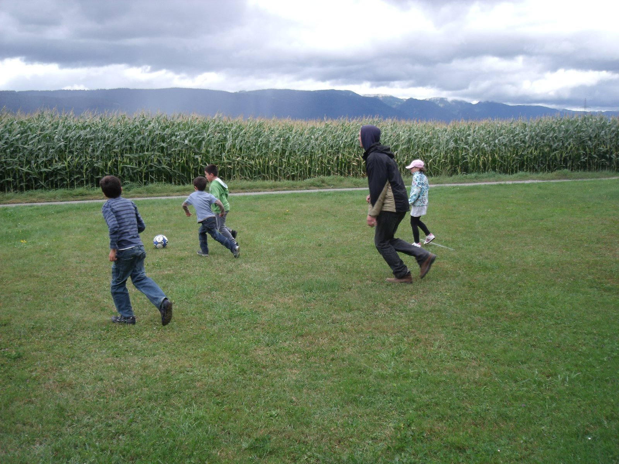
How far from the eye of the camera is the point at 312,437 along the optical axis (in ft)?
12.0

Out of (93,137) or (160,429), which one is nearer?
(160,429)

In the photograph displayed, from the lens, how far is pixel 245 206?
14.9 metres

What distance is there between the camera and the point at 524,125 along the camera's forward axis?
24438mm

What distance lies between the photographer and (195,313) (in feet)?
20.2

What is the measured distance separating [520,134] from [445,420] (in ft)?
73.3

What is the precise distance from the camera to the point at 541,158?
23703 millimetres

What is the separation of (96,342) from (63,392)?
1.10 meters

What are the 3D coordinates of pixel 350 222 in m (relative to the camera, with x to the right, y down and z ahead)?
(1.01, -0.23, 12.27)

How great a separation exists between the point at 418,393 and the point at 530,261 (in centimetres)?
495

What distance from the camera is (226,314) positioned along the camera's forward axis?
6.13 metres

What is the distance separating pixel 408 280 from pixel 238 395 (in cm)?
367

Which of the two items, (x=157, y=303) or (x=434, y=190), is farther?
(x=434, y=190)

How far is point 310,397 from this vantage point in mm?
4172

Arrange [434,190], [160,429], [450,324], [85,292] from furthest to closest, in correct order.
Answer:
[434,190], [85,292], [450,324], [160,429]

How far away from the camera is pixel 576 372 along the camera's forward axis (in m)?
4.48

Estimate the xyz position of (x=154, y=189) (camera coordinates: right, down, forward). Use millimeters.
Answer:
(-5666, -1545, 18250)

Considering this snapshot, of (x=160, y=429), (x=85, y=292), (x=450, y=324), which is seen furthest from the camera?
(x=85, y=292)

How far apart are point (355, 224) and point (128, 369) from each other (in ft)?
26.1

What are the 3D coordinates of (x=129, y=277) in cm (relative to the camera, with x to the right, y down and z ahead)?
(-288, 73, 799)

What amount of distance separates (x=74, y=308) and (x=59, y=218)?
7.73 m

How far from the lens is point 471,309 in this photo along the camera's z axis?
241 inches

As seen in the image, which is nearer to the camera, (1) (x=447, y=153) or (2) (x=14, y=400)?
(2) (x=14, y=400)
